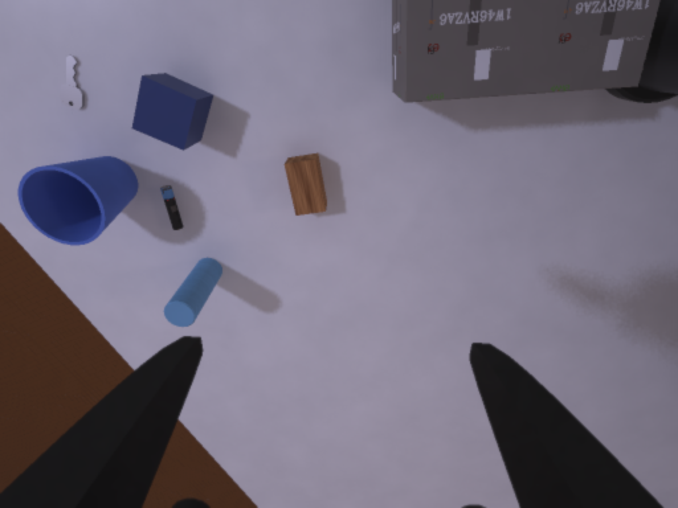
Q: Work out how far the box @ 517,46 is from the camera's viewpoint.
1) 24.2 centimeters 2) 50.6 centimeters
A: 1) 24.2 centimeters
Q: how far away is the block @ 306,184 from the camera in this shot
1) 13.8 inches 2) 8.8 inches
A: 1) 13.8 inches
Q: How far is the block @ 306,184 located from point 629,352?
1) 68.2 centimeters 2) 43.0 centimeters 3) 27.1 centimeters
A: 2) 43.0 centimeters
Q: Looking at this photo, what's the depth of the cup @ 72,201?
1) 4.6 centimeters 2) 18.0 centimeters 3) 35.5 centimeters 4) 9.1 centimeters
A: 3) 35.5 centimeters
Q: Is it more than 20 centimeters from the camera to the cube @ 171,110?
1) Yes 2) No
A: 1) Yes
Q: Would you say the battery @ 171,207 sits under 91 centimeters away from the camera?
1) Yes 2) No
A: 1) Yes
